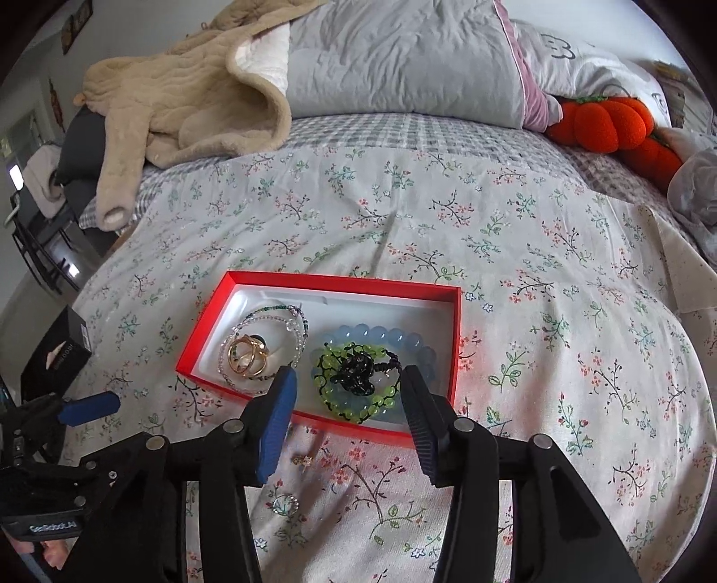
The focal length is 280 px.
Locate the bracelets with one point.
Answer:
(381, 345)

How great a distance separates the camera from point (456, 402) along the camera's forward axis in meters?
0.173

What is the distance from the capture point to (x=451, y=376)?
0.442ft

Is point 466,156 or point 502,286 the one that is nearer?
point 502,286

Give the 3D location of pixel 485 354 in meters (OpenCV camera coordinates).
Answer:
(0.102, 0.039, 0.190)

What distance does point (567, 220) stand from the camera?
0.269 metres

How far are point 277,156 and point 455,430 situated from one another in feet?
1.484

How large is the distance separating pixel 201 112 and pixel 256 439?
36.89 inches

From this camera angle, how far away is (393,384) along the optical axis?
0.475 feet

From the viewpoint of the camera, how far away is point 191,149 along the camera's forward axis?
536 millimetres

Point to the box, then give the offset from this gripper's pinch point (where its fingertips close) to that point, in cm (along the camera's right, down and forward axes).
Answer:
[341,289], offset (-0.8, -4.6, 6.2)

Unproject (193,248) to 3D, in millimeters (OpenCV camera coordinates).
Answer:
(-225, -79, 343)

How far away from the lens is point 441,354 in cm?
15.2

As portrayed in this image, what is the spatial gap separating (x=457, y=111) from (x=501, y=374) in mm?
596

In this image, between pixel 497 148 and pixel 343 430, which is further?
pixel 497 148

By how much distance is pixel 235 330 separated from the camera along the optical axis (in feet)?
0.638

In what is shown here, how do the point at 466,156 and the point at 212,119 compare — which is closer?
the point at 466,156

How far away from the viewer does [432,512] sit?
126mm

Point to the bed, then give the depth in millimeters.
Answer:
[448,224], 318 millimeters

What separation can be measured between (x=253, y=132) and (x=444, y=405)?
542 mm
